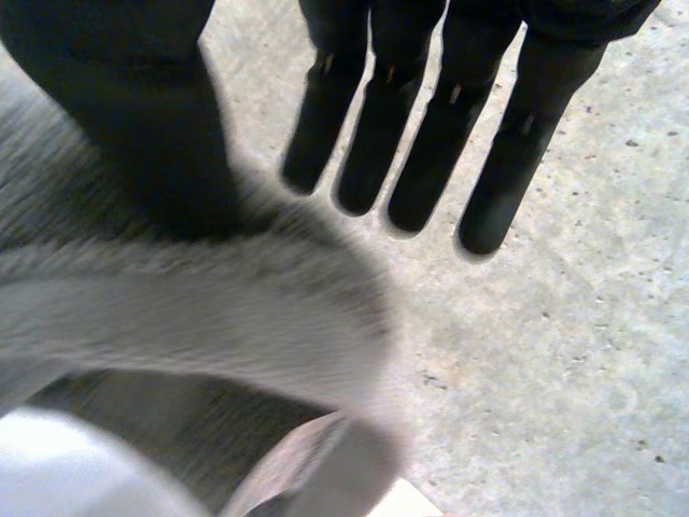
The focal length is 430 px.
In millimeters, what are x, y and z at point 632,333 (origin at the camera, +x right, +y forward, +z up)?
(315, 454, -85)

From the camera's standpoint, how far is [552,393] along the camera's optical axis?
1.529 ft

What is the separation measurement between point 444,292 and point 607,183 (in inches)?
8.34

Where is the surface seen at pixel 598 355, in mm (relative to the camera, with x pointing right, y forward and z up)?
(281, 459, -110)

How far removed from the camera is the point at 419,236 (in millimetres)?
486

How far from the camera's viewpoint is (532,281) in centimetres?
46.8

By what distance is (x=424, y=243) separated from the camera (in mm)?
485

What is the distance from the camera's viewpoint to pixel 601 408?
459 mm

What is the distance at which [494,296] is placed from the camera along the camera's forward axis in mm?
474

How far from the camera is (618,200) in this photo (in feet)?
1.50

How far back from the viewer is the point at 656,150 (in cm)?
45.1

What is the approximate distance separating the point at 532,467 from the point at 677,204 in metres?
0.33

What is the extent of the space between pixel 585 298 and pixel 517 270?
78mm

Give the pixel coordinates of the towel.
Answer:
[215, 312]

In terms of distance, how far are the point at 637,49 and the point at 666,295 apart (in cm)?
26.7
